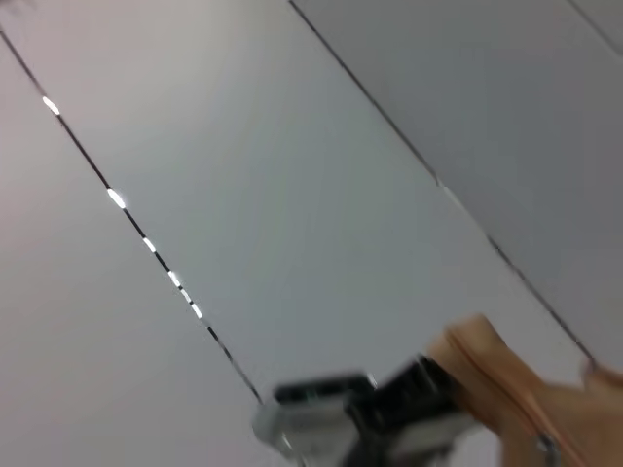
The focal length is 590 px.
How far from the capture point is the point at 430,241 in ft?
2.874

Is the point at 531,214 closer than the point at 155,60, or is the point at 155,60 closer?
the point at 531,214

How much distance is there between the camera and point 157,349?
2.662ft

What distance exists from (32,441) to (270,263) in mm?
386

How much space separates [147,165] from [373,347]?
42.3 cm

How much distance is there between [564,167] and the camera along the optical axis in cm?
68.1

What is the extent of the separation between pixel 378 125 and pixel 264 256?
272 millimetres

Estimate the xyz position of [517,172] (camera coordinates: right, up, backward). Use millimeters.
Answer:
(254, 79, -755)

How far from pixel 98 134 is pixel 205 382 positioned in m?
0.397

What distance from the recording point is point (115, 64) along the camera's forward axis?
0.910 meters

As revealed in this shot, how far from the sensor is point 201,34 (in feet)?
3.068

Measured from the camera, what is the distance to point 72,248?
2.744 feet

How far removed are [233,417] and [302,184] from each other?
13.63 inches

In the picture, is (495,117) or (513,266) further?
(513,266)

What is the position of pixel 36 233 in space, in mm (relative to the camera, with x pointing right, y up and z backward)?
(-396, 3, -838)

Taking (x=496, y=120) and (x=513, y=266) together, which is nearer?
(x=496, y=120)

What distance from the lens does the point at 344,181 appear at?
0.890m

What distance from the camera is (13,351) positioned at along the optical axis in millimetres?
798

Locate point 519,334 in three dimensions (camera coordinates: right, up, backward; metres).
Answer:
(0.289, -0.143, -0.852)

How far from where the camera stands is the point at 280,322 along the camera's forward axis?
831 mm

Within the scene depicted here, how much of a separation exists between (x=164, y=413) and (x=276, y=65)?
542mm
